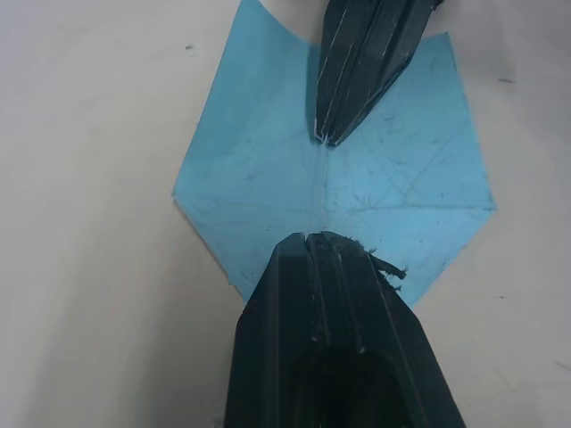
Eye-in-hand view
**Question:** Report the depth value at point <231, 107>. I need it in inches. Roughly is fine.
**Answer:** It's about 5 in away.

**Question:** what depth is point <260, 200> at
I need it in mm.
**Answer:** Roughly 105 mm from the viewpoint.

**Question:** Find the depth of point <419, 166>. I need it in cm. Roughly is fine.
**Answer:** Point <419, 166> sits about 11 cm away.

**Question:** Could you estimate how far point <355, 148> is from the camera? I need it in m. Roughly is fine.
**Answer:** The depth is 0.11 m.

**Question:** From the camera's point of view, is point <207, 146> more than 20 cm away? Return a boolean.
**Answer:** false

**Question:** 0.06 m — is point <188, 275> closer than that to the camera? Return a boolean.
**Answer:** false

